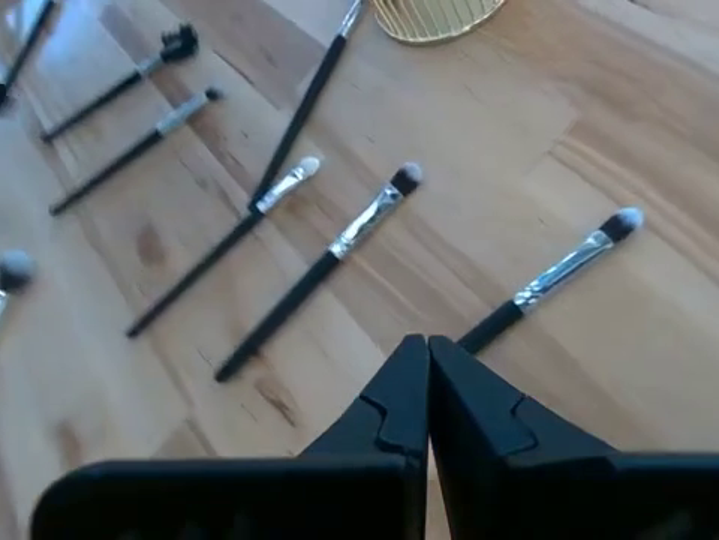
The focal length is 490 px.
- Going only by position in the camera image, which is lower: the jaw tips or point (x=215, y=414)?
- In the camera image, point (x=215, y=414) appears lower than the jaw tips.
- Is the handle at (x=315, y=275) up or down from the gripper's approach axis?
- Shift down.
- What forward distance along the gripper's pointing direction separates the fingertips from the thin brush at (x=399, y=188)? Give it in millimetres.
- 121 millimetres forward.
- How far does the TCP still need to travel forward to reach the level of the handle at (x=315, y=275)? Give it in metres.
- I'd say 0.113 metres.
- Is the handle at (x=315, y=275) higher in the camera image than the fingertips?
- Yes.
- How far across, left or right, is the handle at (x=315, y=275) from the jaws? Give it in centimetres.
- Probably 4.4 centimetres to the left.
